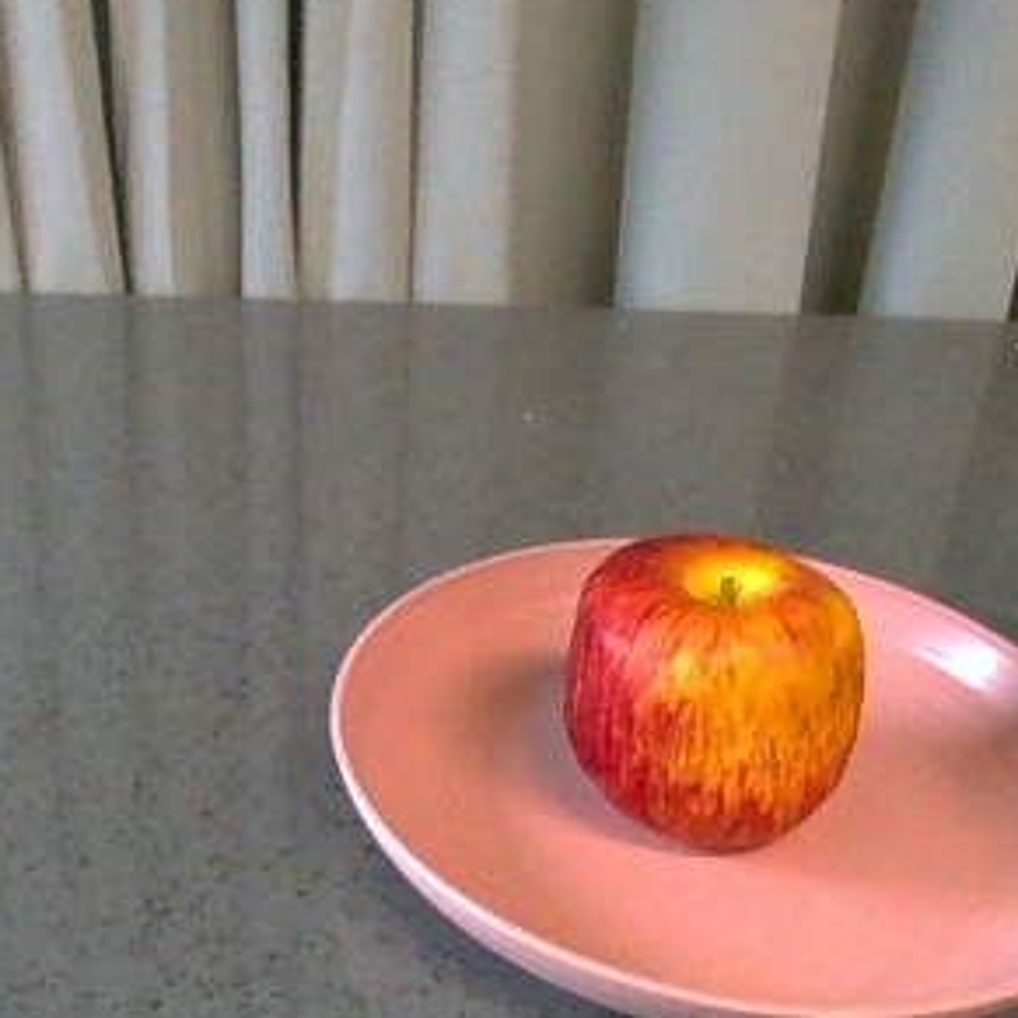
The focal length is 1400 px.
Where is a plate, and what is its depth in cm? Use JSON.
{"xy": [914, 921], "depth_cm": 31.8}
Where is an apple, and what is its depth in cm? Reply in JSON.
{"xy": [718, 690], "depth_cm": 30.4}
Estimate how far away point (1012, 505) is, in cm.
53.4
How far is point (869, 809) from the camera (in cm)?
35.3
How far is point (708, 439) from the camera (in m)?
0.584
